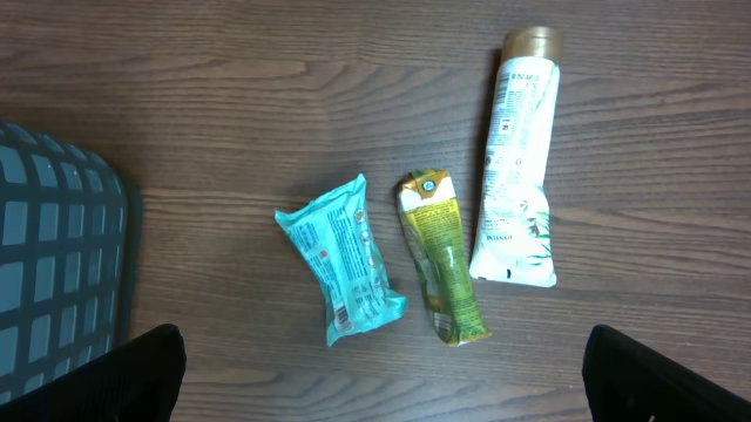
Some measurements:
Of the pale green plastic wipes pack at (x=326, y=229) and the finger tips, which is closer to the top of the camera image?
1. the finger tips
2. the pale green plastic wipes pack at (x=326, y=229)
2
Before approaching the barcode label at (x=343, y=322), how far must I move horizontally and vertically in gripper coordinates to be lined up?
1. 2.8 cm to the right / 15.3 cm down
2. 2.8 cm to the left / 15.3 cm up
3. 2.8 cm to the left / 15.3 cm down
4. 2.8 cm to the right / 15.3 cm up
3
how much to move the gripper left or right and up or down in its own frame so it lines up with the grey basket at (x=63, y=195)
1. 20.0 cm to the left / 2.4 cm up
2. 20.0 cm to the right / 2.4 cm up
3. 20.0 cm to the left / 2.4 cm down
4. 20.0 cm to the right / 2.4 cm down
3
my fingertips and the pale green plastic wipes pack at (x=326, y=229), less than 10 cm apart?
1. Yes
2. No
2
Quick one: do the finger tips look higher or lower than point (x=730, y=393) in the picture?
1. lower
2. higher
2
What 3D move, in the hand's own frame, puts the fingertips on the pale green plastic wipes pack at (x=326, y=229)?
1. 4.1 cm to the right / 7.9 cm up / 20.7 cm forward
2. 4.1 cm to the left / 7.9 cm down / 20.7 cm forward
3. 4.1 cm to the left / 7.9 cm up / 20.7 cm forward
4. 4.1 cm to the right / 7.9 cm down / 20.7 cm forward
2
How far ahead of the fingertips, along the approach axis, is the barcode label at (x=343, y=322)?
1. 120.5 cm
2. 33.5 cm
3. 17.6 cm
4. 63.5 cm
3
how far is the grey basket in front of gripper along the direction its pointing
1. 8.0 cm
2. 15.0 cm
2
